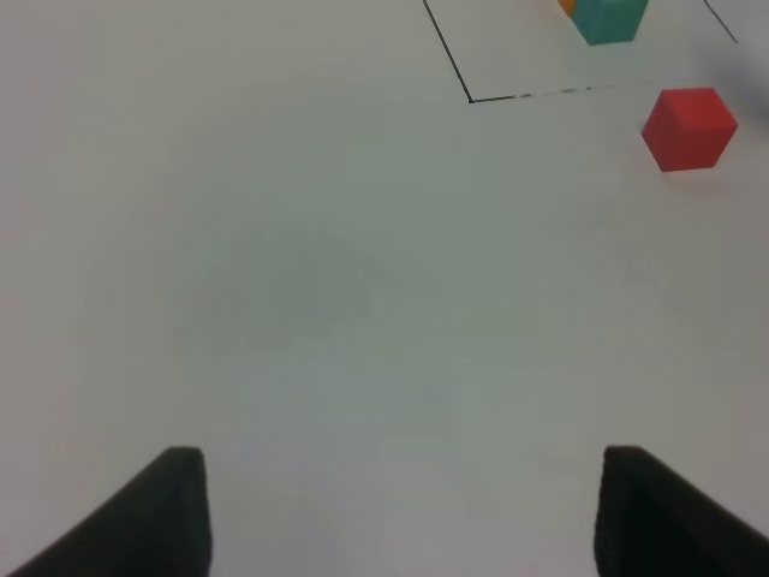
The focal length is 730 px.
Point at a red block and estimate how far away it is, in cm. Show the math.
Location: (690, 126)
Edges: (643, 132), (736, 125)
Apparent size = √((736 - 643)² + (132 - 125)²) = 93 px
Real size ≈ 6.0 cm
Depth = focal length · real size / apparent size = 730 · 6.0 / 93 = 47.1 cm
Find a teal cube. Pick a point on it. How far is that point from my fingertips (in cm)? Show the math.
Where the fingertips would meet: pixel (411, 470), depth ≈ 12.4 cm
Teal cube: pixel (604, 21), depth ≈ 55.9 cm
Ahead = object depth - fingertip depth = 55.9 - 12.4 = 43.5 cm
Right of the fingertips ≈ 15.9 cm
Down from the fingertips ≈ -23.7 cm
Distance = √(ahead² + right² + down²) = √(43.5² + 15.9² + (-23.7)²) = 52.0 cm
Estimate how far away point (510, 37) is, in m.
0.578
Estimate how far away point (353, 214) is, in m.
0.458
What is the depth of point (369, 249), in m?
0.442
